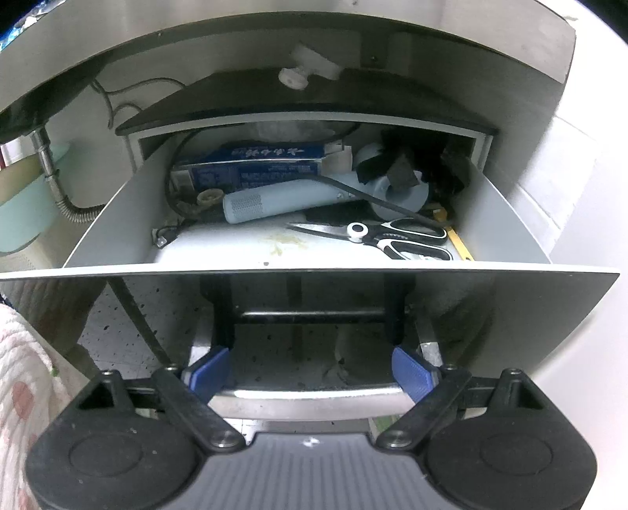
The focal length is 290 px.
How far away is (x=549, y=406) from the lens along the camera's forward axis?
0.06 m

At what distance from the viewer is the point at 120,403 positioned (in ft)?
0.22

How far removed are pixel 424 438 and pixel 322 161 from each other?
346 mm

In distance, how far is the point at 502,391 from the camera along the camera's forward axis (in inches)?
2.88

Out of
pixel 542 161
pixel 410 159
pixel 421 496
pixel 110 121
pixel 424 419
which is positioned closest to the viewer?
pixel 421 496

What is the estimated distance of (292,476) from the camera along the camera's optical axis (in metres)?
0.05

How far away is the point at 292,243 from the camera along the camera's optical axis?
33.3cm

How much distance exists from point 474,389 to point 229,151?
1.256 feet

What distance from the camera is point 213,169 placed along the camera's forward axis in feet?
1.14

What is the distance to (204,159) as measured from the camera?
349 mm

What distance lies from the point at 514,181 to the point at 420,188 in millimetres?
125

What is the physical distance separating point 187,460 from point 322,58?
0.50 metres

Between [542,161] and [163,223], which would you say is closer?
[542,161]

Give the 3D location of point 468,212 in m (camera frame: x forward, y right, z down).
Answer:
(0.320, 0.195, -0.090)

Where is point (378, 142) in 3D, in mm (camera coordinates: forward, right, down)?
(349, 89, -188)

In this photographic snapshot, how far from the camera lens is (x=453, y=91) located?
1.216ft

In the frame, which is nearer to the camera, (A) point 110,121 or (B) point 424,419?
(B) point 424,419
